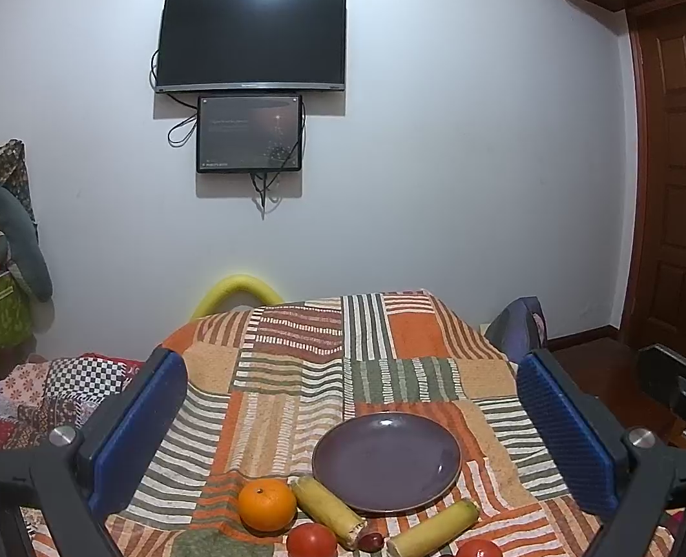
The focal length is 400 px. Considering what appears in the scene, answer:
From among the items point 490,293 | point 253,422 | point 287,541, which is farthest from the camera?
point 490,293

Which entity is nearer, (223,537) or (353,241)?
(223,537)

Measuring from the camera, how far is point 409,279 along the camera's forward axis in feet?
5.51

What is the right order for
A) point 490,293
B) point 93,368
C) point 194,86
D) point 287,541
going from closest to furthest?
point 287,541
point 93,368
point 194,86
point 490,293

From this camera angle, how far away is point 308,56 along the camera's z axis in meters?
1.30

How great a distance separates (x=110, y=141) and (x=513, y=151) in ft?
5.69

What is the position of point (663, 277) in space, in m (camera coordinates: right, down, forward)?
(1.720, 0.047, 1.634)

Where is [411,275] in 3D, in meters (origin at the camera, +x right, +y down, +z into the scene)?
(0.290, -0.010, 1.678)

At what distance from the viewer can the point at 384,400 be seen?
2.125 feet

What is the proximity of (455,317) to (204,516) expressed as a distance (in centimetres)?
72.0

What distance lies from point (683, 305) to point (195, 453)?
7.221ft

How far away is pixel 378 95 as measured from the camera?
145.7 cm

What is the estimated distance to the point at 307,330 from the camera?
81.6cm

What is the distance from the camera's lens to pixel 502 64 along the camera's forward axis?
151.8 centimetres

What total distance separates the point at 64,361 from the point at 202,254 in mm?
730

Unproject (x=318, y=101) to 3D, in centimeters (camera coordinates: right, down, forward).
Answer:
(-9.7, -68.0, 141.9)

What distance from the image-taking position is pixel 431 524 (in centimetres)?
34.6

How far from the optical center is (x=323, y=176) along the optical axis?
1499 millimetres

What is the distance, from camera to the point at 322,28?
50.36 inches

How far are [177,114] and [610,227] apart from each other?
7.379ft

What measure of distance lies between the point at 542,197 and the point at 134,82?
1889 mm

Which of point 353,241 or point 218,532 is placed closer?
point 218,532
